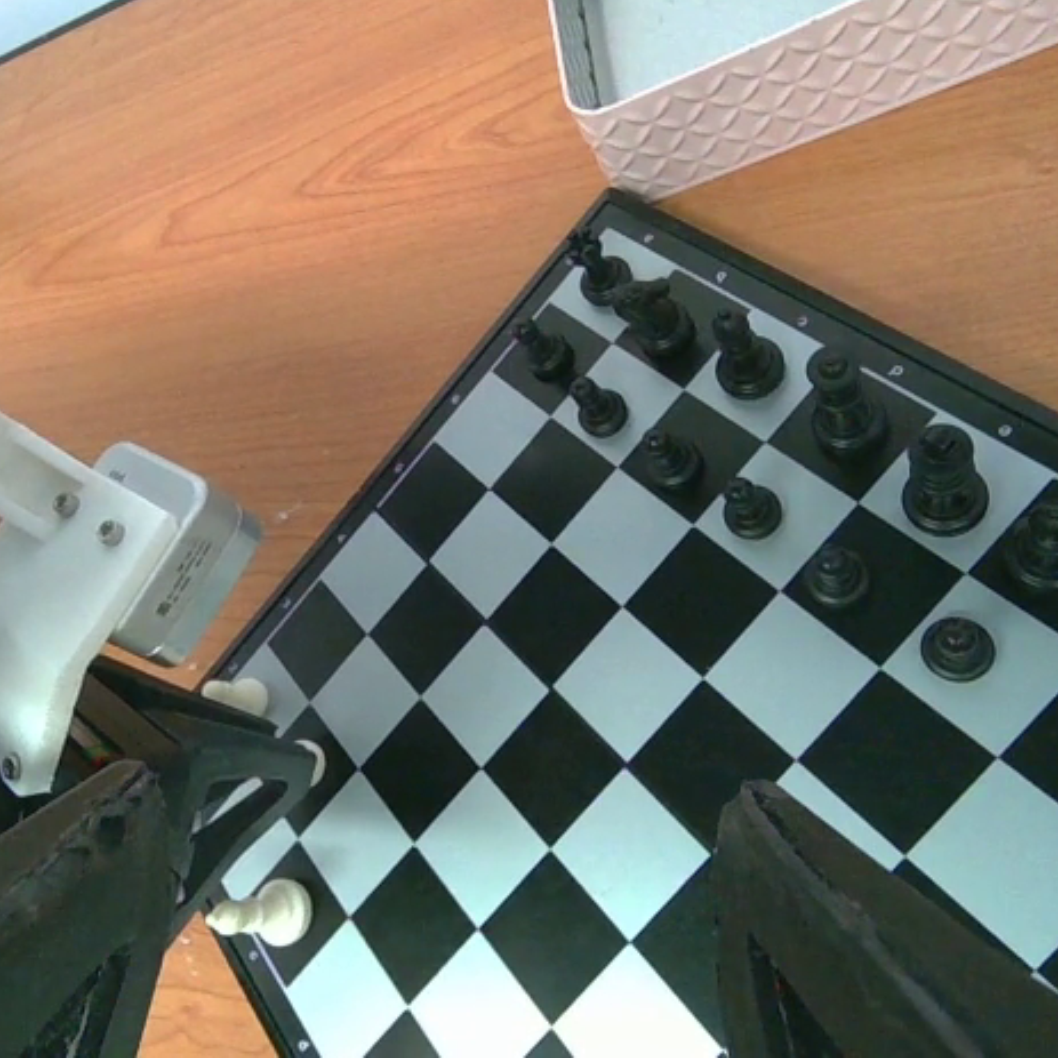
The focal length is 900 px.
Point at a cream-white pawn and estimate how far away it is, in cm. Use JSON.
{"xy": [279, 915], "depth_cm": 27.4}
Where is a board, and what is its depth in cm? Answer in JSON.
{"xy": [538, 659], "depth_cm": 27.1}
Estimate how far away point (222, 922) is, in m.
0.258
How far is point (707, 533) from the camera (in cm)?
25.7
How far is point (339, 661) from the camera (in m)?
0.308
